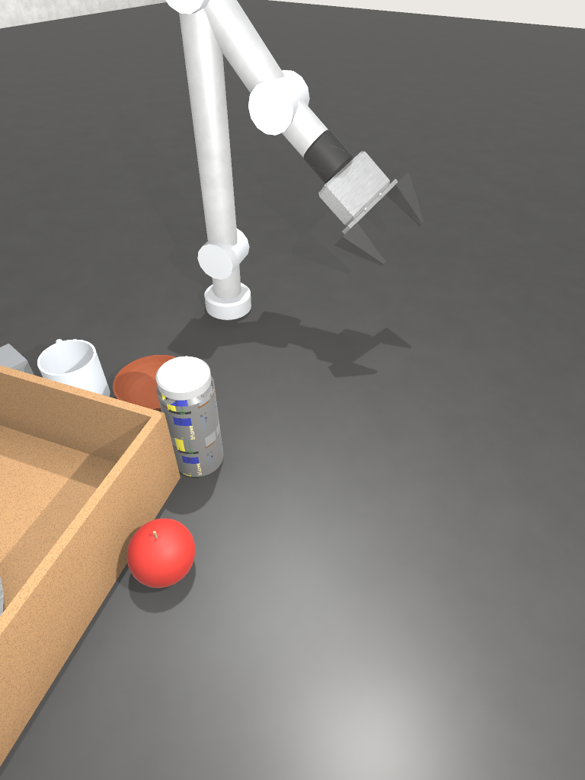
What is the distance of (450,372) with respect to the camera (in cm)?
75.1

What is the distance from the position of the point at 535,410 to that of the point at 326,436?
0.315 metres

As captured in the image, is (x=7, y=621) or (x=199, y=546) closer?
(x=7, y=621)

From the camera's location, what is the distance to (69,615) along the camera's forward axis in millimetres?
436

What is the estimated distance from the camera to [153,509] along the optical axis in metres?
0.548

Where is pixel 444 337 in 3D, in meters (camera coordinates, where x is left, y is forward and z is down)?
(-0.260, 0.813, -0.089)

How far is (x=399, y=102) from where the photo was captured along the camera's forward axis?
187.1 centimetres

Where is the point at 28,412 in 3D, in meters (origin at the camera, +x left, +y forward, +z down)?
(0.331, 0.597, 0.028)

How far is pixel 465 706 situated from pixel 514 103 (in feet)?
7.146

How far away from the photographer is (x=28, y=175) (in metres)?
1.273

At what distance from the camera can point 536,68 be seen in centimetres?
236.8

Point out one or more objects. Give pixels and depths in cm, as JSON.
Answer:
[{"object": "jar", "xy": [190, 414], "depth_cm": 51.4}]

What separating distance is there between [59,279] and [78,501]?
525mm

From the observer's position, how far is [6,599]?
485 mm

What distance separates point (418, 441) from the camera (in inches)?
25.55

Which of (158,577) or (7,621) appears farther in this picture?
(158,577)

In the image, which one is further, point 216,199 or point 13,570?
point 216,199

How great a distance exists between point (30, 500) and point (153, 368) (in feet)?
0.816
